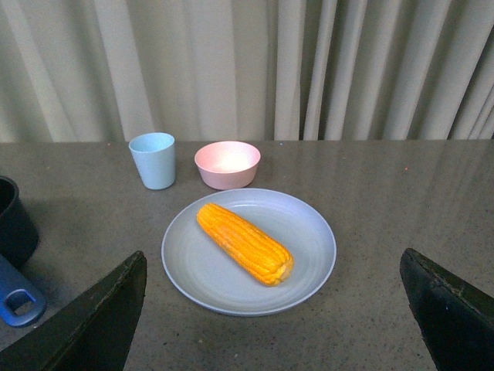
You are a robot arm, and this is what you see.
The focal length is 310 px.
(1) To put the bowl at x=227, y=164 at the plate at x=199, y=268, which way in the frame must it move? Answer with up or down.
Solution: down
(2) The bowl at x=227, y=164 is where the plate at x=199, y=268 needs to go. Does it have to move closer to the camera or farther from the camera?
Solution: farther
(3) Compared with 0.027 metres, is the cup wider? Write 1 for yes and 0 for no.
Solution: 1
